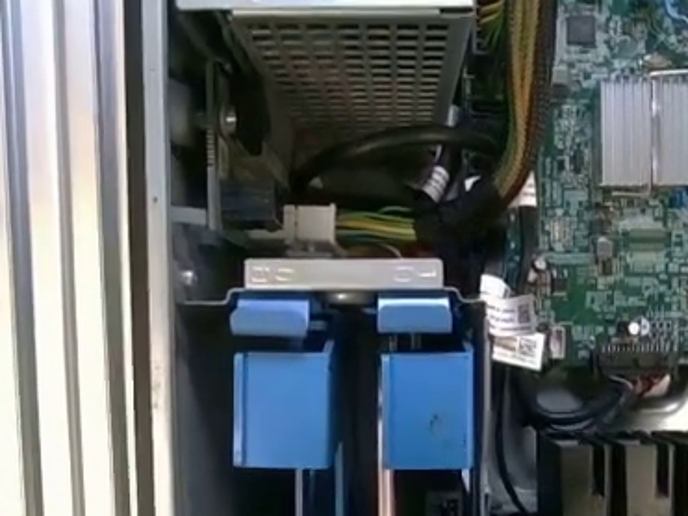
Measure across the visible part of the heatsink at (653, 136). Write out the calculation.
Actual size ~ 4.5 cm
Edge pixels: (653, 75), (653, 186)
Apparent size = 186 - 75 = 111 px
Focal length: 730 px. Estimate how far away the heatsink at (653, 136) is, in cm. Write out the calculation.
Depth = focal length * actual size / apparent size = 730 * 4.5 / 111 = 29.6 cm
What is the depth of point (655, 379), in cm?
30.1
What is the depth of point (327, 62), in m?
0.18
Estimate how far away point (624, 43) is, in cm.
29.6
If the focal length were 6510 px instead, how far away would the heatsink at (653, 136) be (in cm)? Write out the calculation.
Depth = focal length * actual size / apparent size = 6510 * 4.5 / 111 = 263.9 cm
